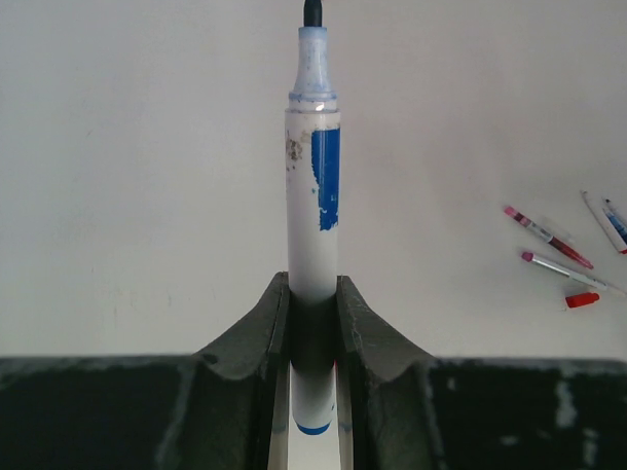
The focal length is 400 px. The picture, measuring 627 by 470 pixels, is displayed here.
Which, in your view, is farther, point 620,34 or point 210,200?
point 620,34

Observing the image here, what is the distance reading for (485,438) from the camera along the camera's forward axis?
3.1 cm

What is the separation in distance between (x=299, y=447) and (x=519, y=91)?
49.3 cm

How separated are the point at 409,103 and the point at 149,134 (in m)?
0.299

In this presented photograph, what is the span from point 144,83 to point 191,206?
154 mm

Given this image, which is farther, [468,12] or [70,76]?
[468,12]

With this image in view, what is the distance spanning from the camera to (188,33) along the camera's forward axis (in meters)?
0.464

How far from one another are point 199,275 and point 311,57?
319mm

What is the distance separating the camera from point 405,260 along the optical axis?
1.382ft

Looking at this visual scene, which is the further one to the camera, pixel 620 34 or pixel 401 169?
pixel 620 34

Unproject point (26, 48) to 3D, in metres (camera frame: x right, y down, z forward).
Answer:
(-0.310, -0.201, 0.429)

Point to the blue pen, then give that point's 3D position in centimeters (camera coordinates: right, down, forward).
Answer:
(315, 192), at (0.0, -1.1, 10.7)

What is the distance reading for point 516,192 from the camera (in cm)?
46.4

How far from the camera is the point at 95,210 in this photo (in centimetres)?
39.1

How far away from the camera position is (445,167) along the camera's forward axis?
0.461 metres

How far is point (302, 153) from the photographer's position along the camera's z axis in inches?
4.10

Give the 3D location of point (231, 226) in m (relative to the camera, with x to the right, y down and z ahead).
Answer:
(-0.082, -0.008, 0.406)

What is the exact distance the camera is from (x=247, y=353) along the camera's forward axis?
0.261 feet
